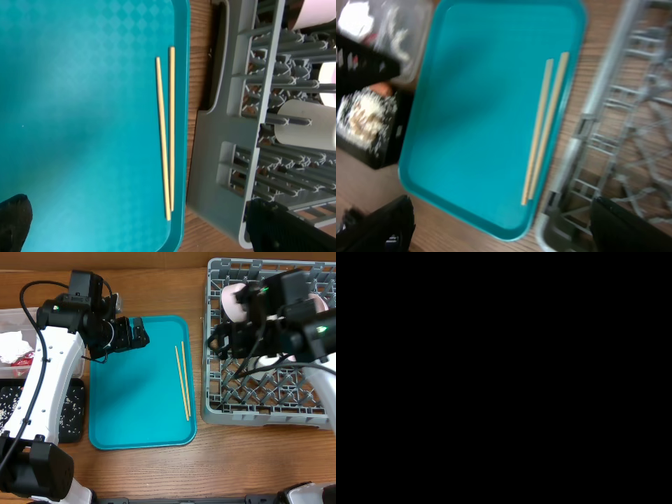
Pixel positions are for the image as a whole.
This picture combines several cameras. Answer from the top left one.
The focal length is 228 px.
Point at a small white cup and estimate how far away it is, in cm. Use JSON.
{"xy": [318, 126], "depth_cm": 31.5}
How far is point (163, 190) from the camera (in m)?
0.34
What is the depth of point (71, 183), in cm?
28.0
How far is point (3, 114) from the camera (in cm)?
23.8
